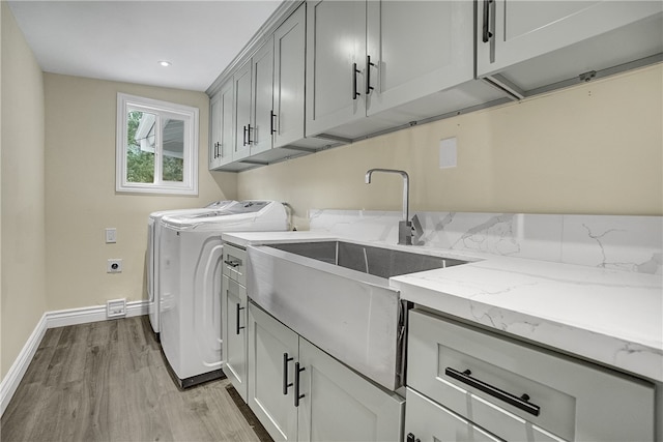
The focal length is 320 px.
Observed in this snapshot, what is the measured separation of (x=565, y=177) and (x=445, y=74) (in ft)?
1.67

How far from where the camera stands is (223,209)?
2707 millimetres

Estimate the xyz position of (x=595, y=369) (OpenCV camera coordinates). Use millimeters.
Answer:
(382, 214, 462)

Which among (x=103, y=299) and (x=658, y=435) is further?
(x=103, y=299)

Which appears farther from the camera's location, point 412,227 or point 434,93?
point 412,227

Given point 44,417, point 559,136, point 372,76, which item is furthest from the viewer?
point 44,417

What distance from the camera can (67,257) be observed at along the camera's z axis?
294 cm

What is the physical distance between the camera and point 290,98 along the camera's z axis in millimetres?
1866

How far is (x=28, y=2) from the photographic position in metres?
1.88

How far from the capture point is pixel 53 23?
209cm

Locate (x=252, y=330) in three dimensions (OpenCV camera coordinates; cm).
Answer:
(-37, 51, 148)

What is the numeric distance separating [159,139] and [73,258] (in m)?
1.39

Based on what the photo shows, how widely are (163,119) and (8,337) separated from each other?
2.31 metres

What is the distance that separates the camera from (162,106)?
10.7 ft

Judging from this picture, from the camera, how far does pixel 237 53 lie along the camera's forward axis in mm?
2496

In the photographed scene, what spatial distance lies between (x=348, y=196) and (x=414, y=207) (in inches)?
20.3

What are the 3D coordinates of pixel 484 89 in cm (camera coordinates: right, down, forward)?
(51, -44, 107)

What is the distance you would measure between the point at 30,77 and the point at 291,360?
289 cm

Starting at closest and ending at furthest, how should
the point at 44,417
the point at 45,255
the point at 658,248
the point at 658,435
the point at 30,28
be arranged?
1. the point at 658,435
2. the point at 658,248
3. the point at 44,417
4. the point at 30,28
5. the point at 45,255

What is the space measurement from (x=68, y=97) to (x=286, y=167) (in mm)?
2151

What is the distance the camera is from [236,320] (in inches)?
66.1

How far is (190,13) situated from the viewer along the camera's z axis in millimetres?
1979

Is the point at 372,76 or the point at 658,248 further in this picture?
the point at 372,76
